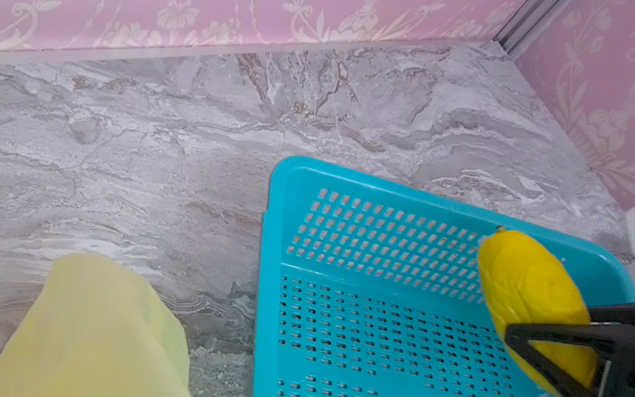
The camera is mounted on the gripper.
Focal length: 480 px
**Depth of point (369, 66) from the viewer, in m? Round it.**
0.73 m

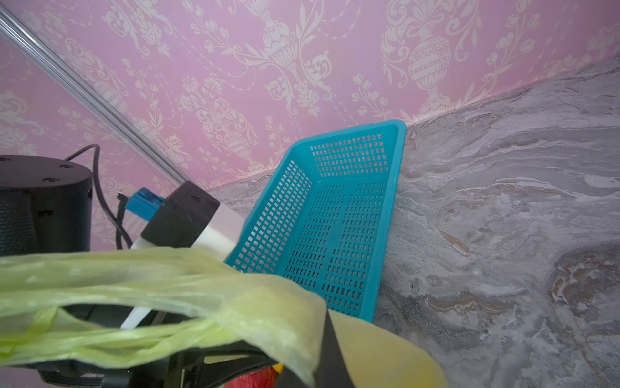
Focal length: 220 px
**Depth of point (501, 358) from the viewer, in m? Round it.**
0.22 m

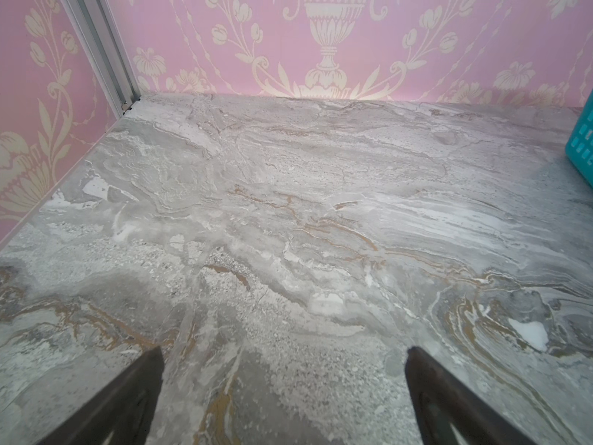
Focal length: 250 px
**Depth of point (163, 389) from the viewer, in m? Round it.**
0.13 m

